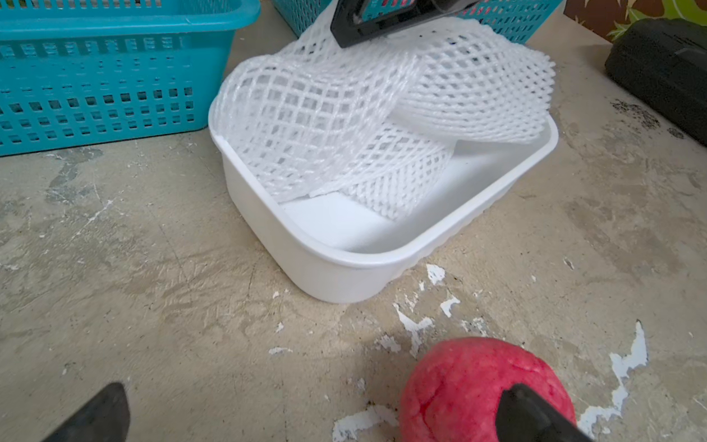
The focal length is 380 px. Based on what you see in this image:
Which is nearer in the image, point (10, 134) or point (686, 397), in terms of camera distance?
point (10, 134)

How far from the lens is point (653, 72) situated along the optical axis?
0.489 meters

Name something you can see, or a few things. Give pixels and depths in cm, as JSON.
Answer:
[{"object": "white tray", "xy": [363, 262], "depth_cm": 18.3}]

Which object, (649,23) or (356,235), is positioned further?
(649,23)

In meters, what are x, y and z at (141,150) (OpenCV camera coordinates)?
(-0.167, -0.052, 0.278)

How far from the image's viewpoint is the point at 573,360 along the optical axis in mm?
257

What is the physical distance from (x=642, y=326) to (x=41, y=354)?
0.372 meters

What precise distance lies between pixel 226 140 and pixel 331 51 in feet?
0.277

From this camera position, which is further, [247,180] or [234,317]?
[234,317]

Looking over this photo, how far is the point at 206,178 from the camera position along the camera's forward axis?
0.277 m

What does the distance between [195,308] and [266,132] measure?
0.354 feet

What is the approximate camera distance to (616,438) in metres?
0.234

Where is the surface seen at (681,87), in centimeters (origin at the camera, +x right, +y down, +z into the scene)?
(37.8, -14.8, 47.1)

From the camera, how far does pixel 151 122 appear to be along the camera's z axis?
0.891 ft

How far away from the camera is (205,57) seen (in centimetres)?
23.9

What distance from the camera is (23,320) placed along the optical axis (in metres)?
0.190

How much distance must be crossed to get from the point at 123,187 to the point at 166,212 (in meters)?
0.039

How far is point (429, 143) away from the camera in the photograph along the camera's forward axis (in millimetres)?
288
